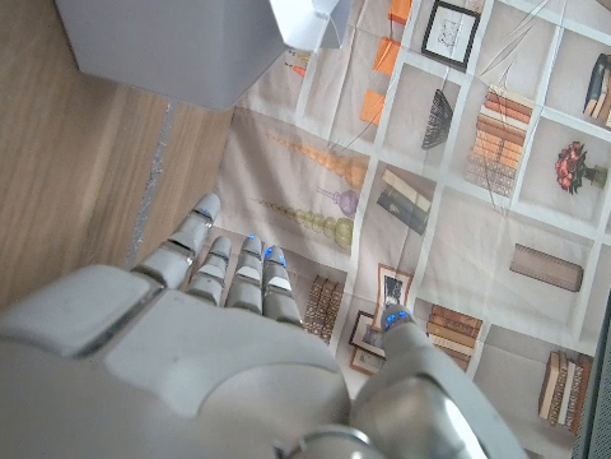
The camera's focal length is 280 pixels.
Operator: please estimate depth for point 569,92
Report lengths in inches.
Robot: 24.5
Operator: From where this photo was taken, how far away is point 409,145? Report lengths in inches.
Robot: 22.5
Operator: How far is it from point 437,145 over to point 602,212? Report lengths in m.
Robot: 0.368
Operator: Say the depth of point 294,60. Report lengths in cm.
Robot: 54.7
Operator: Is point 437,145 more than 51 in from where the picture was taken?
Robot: No.
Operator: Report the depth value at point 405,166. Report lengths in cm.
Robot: 56.9
